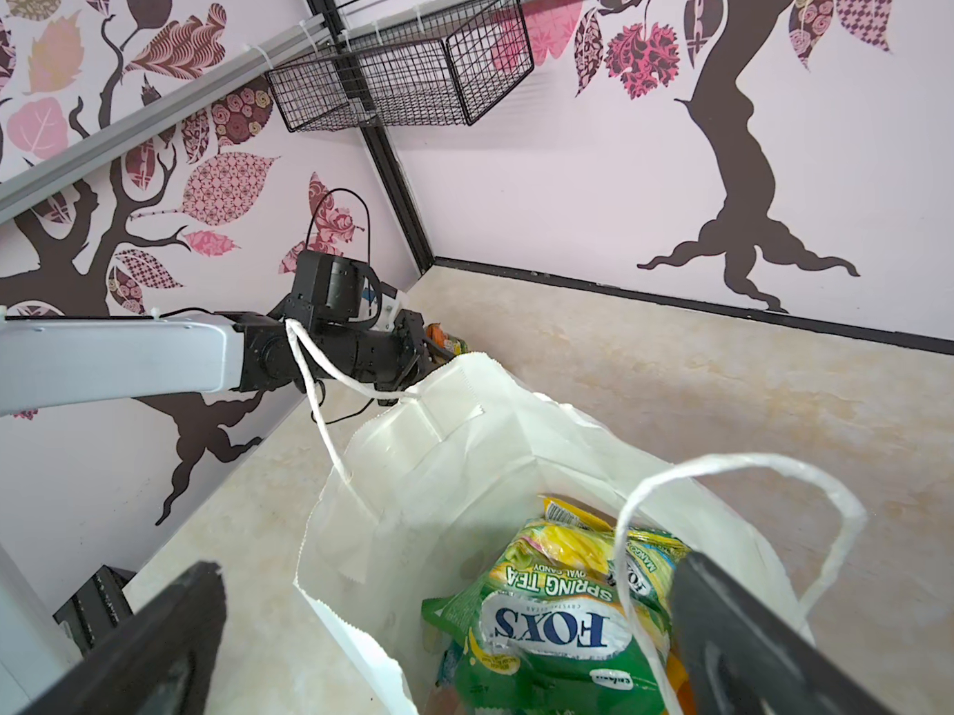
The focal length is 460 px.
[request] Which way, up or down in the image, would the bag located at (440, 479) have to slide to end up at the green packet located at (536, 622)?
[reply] Down
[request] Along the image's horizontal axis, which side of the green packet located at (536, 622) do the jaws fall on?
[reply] Left
